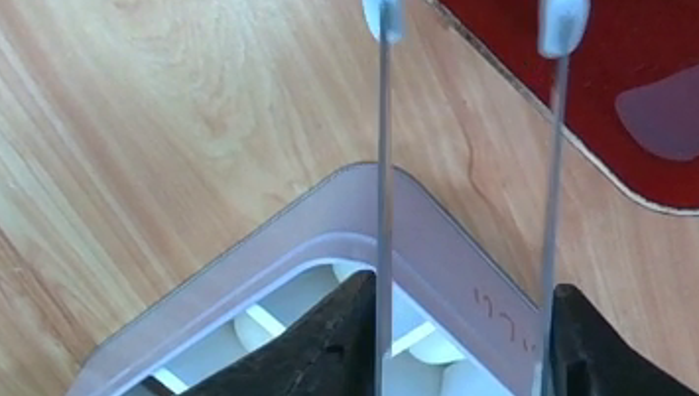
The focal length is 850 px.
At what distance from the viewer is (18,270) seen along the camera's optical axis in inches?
14.05

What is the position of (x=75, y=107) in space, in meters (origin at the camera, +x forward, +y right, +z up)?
(0.312, -0.093, 0.031)

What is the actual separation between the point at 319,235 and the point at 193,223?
7.6 centimetres

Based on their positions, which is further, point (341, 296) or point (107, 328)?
point (107, 328)

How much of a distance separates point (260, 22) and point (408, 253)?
0.09 m

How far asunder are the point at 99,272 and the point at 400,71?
0.493 feet

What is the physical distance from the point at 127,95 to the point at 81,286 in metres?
0.09

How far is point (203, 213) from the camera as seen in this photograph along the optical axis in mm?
325

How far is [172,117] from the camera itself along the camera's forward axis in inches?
12.05

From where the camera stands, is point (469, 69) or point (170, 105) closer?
point (469, 69)

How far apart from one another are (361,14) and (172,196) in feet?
0.34

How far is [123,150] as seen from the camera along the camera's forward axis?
317 millimetres

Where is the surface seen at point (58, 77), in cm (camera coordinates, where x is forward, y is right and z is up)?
(30.7, -9.7, 4.1)

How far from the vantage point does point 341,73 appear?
0.933 feet

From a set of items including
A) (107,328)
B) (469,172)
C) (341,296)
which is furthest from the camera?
(107,328)

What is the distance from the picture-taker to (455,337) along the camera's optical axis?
0.857 feet

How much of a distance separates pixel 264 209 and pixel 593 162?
0.12 m

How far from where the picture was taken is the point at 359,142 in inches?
11.69

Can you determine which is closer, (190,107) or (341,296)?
(341,296)

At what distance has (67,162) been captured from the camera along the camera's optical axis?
0.33m

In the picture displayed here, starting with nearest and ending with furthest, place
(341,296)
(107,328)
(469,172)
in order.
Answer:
(341,296) < (469,172) < (107,328)

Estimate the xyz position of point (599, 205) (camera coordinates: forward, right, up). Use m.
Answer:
(0.291, 0.089, -0.003)

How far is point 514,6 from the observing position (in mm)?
257
